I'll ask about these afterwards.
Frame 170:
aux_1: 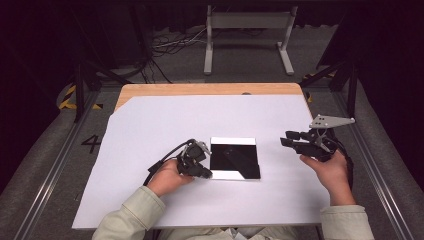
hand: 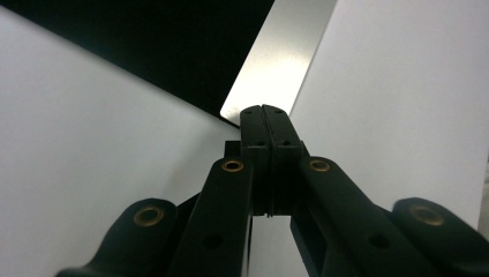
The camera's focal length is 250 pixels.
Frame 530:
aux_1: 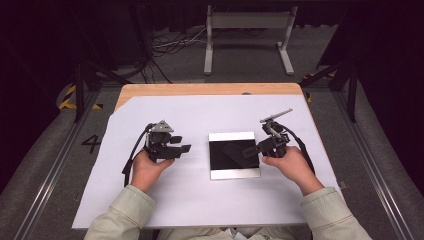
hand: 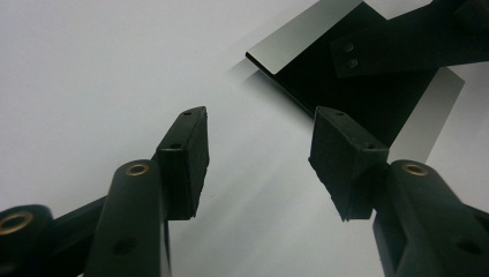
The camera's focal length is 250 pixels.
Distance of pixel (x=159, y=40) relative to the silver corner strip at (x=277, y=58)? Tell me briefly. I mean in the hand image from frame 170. Estimated: 2.1 in.
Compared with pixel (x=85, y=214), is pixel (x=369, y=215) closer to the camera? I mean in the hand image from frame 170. yes
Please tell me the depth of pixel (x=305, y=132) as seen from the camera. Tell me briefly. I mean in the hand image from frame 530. 7.6 in or so.
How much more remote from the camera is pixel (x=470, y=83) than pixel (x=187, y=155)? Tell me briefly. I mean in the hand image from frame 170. Estimated 2.2 in.
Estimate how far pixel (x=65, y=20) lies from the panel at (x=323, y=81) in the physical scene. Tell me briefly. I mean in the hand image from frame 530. Estimated: 9.0 in.
